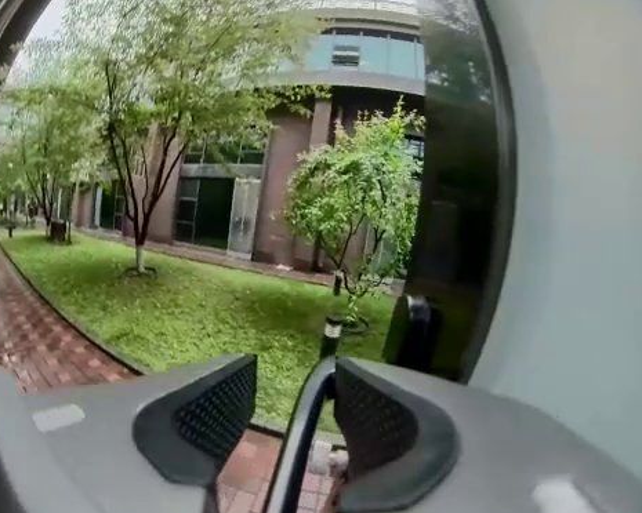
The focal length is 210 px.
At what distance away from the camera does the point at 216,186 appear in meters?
6.543

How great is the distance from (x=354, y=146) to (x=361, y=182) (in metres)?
1.109

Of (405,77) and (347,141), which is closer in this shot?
(347,141)

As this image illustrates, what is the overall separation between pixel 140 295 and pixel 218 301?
1.223 m

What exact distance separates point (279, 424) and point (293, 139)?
704.9cm

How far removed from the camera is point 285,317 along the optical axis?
278.4 cm

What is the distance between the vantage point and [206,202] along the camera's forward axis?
6636 millimetres

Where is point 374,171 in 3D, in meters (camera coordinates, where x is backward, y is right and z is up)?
(-1.913, 0.528, 0.810)

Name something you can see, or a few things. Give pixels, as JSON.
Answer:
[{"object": "door", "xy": [595, 257]}]

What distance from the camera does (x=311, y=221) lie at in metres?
2.423

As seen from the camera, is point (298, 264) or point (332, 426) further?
point (298, 264)

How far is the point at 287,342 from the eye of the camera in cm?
216.4

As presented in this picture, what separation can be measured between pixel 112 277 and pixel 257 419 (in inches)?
146.92

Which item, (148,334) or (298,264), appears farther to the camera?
(298,264)

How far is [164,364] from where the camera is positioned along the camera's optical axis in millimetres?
1338

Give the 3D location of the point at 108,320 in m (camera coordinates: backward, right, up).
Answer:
(-1.577, -2.365, -0.745)

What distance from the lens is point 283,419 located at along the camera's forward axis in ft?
3.796

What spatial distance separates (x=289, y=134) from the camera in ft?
20.191
